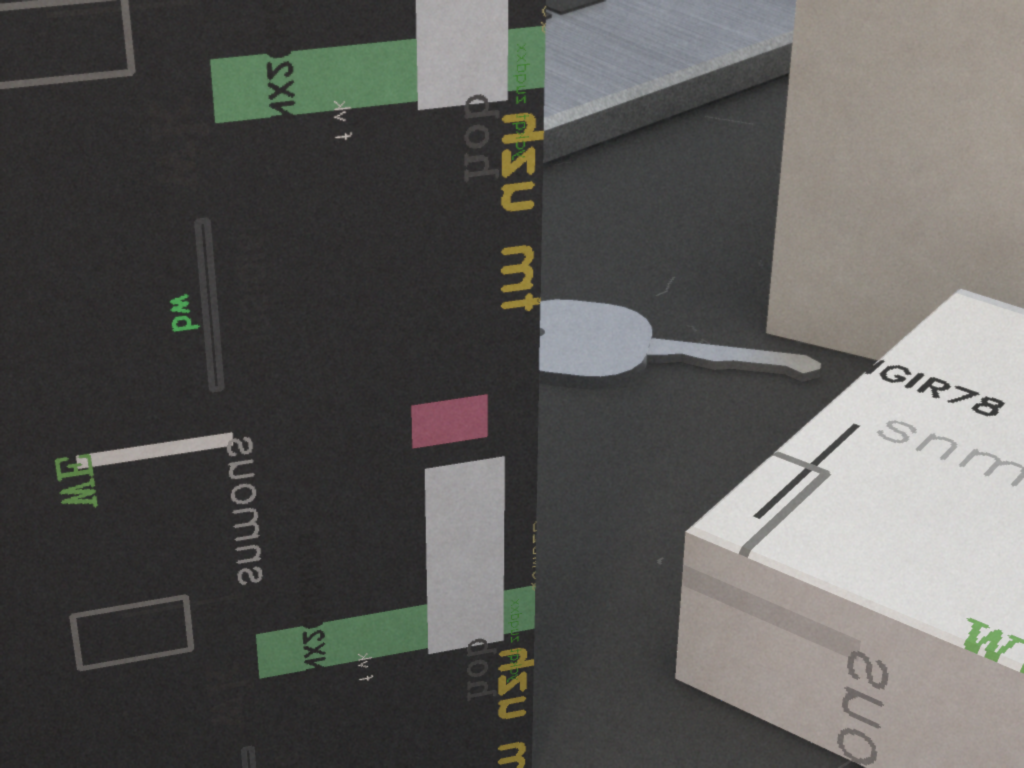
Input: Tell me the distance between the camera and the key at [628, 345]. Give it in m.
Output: 0.364
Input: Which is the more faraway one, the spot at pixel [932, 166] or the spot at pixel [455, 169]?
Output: spot at pixel [932, 166]
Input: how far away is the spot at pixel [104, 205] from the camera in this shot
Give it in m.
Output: 0.204
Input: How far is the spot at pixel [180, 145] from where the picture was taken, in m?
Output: 0.203
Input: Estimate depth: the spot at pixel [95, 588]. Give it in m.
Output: 0.229
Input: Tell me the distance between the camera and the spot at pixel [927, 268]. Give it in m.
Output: 0.350
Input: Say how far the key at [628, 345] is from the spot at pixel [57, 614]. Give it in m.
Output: 0.159
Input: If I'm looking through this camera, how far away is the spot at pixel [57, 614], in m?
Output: 0.229
